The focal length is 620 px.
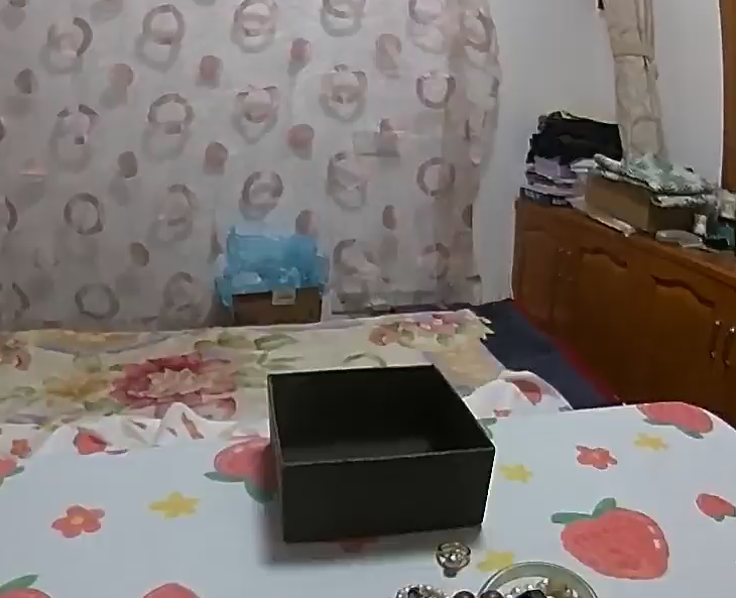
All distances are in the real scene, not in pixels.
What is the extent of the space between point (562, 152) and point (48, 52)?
6.066 feet

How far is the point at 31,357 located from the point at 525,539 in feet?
4.070

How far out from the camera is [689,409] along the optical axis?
545 millimetres

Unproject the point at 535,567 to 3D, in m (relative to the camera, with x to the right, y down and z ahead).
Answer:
(0.102, 0.148, 0.325)

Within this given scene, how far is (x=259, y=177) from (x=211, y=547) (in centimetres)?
195.9

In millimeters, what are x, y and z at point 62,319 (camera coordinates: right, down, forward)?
(-1102, 43, 2065)

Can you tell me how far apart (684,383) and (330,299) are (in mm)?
1300

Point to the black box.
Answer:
[381,453]

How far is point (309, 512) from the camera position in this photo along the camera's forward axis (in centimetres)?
34.2

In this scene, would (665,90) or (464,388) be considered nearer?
(464,388)

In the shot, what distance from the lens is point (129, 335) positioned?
1.451 m

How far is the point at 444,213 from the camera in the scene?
2350 millimetres

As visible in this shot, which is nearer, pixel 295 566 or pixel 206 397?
pixel 295 566

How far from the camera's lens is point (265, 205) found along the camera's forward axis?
222.0 cm

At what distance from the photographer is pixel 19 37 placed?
1.774m

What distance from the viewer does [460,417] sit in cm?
41.2

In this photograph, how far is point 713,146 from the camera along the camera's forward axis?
190.0 centimetres

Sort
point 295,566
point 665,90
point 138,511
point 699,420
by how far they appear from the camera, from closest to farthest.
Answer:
point 295,566
point 138,511
point 699,420
point 665,90
